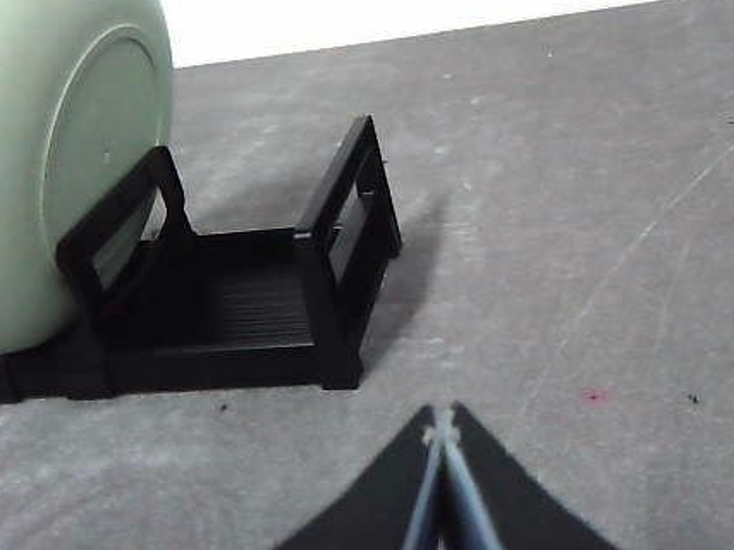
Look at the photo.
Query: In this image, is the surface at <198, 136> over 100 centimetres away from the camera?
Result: No
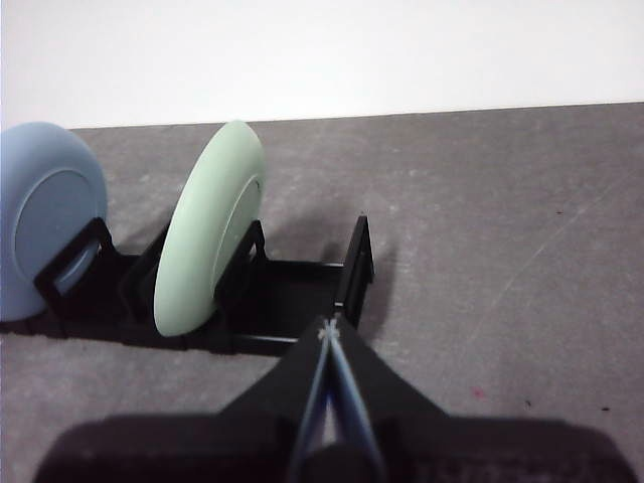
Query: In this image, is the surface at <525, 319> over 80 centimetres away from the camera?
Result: No
